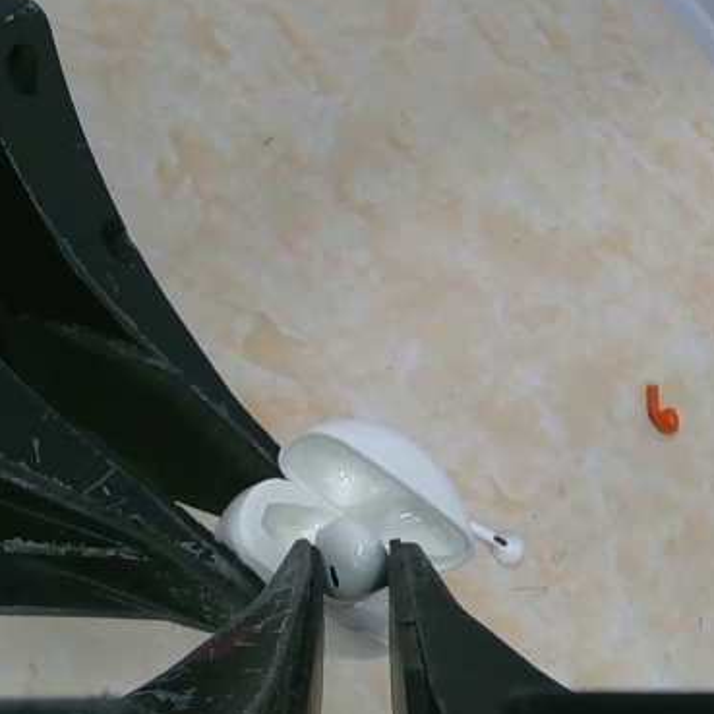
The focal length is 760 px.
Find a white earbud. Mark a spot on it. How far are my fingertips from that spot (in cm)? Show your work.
Where the fingertips would meet: at (365, 556), depth ≈ 14.9 cm
White earbud: at (353, 552), depth ≈ 14.9 cm
Ahead = object depth - fingertip depth = 14.9 - 14.9 = 0.0 cm
Right of the fingertips ≈ -0.3 cm
Down from the fingertips ≈ -0.1 cm
Straight-line distance = √(ahead² + right² + down²) = √(0.0² + (-0.3)² + (-0.1)²) = 0.3 cm
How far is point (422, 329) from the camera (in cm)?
43.0
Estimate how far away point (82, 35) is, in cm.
43.2
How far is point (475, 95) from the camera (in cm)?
50.9
